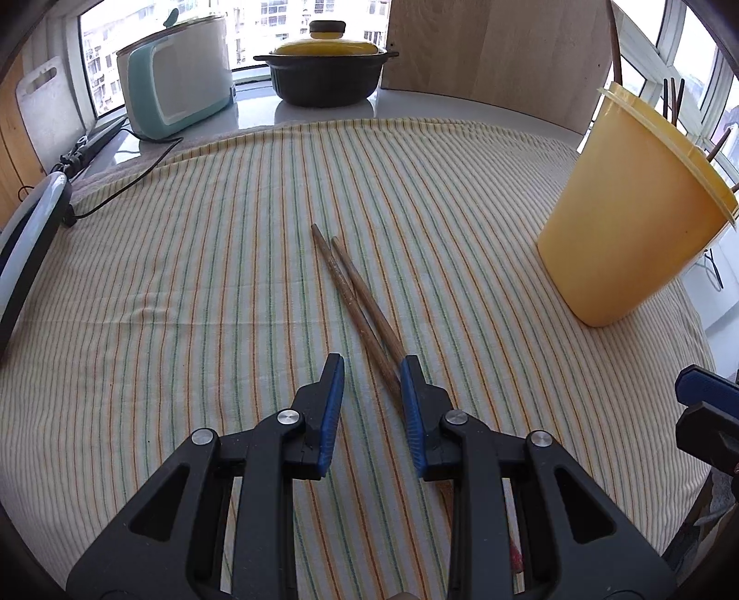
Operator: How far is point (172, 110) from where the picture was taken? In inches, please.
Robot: 8.9 inches
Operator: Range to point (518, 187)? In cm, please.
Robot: 24.0 centimetres
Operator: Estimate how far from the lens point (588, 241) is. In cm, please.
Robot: 13.5 centimetres
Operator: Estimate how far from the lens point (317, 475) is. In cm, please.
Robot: 6.5 centimetres
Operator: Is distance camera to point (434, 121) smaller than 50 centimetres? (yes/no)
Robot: yes
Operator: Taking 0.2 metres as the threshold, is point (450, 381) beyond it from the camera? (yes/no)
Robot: no
